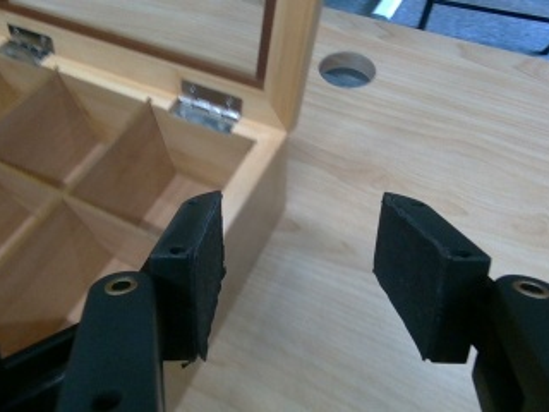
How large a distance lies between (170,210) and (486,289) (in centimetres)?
20.4

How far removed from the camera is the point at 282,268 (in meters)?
0.229

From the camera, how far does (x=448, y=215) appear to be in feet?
0.816

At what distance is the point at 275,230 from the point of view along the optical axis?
0.244m

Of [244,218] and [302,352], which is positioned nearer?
[244,218]

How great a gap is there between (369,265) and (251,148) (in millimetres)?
103

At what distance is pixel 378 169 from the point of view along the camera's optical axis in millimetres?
270

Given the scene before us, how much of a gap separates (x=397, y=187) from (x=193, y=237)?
0.693 feet

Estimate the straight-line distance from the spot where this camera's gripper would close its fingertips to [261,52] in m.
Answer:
0.103

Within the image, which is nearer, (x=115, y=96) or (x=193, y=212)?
(x=193, y=212)

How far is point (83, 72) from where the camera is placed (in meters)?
0.219

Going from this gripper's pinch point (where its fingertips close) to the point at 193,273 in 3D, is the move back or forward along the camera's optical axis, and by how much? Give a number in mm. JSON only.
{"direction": "back", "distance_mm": 41}

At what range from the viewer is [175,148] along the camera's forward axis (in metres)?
0.231

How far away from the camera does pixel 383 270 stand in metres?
0.100

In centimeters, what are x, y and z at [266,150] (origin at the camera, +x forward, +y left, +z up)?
(18.4, 0.4, 2.8)

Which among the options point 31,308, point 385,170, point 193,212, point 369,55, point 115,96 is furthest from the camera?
point 369,55

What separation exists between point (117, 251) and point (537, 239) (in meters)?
0.257

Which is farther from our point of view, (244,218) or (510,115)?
(510,115)

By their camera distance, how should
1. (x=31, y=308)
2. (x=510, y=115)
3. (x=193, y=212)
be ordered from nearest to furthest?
(x=193, y=212), (x=31, y=308), (x=510, y=115)

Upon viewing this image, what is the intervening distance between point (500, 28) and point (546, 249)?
1.462 m

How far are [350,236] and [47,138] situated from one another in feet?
0.669

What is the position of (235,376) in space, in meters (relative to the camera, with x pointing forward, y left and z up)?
(0.197, 0.021, -0.090)

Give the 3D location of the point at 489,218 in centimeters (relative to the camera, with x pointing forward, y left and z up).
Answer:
(24.7, -14.1, -0.8)

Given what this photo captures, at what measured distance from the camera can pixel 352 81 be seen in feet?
1.109

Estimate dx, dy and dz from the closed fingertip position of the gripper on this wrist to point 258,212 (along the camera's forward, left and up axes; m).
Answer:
(0.082, 0.014, 0.003)

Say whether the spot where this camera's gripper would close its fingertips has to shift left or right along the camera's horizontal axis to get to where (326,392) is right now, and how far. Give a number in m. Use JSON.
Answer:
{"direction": "right", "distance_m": 0.021}

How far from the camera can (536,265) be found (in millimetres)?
229
